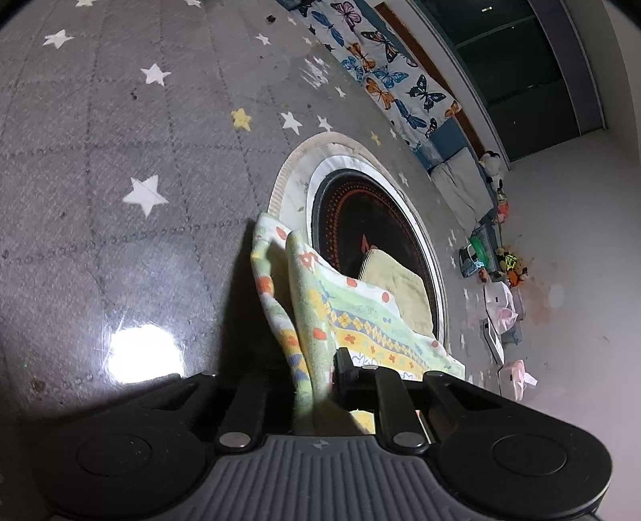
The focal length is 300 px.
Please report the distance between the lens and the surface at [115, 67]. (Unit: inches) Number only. 4.5
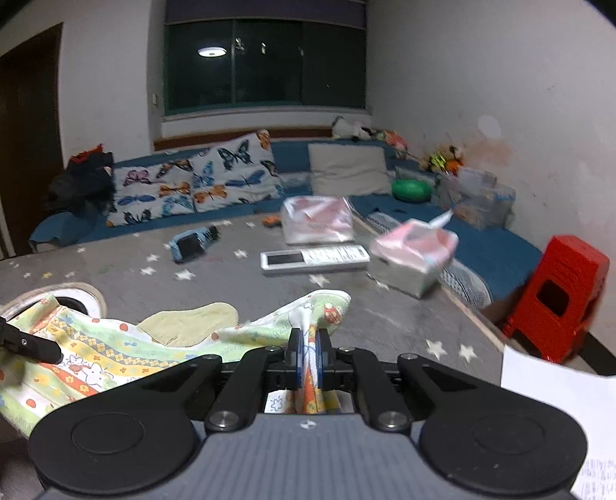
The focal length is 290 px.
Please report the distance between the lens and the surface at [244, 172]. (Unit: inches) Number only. 70.3
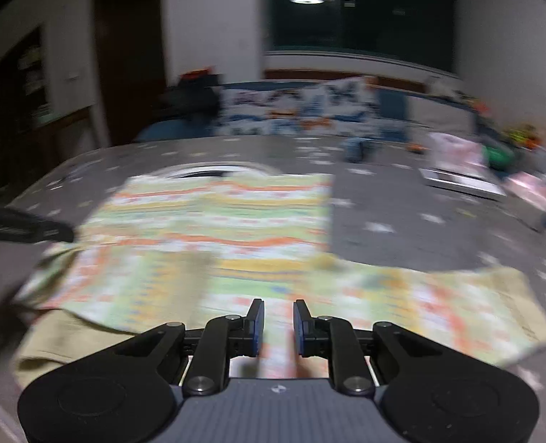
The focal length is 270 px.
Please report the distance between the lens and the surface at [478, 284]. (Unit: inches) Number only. 7.8
